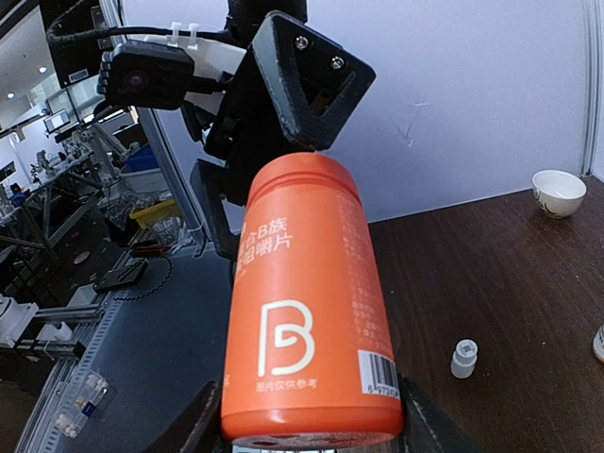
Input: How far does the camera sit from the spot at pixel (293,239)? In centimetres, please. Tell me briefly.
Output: The camera is separated from the spot at pixel (293,239) by 9.6 centimetres.
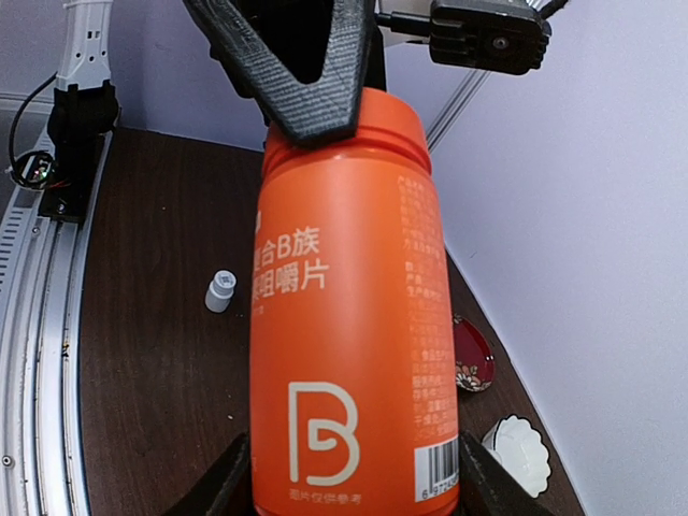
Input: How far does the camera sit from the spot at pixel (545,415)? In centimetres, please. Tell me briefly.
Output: The camera is separated from the spot at pixel (545,415) by 59.8 centimetres.
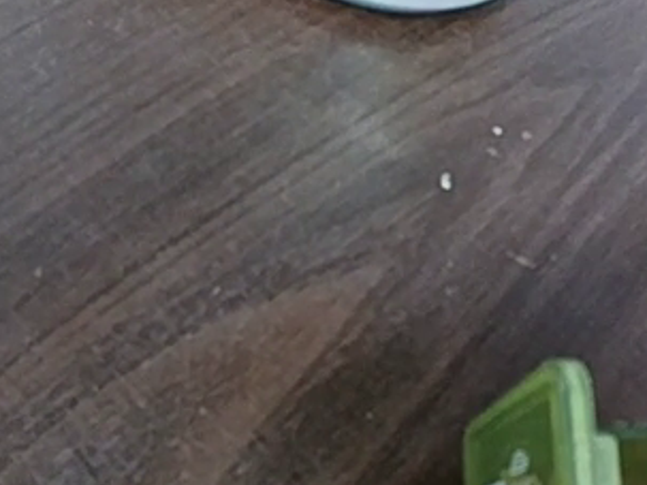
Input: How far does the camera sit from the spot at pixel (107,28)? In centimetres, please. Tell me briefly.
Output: The camera is separated from the spot at pixel (107,28) by 16.8 centimetres.
